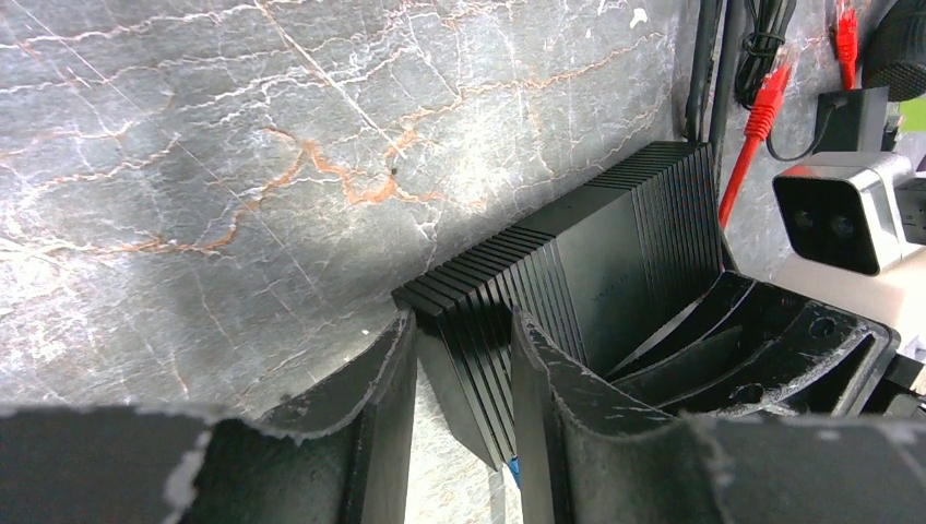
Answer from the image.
The TCP must translate sideways to align with the red plug at (843, 38), by 9.0 inches to the right.
Along the tool axis, the red plug at (843, 38) sits beyond the tool tip by 8.0 inches.
Aligning the TCP with the small black adapter at (853, 131) requires a shift to the right.
Looking down the gripper's axis, the fingertips are behind the small black adapter at (853, 131) by 6.3 inches.
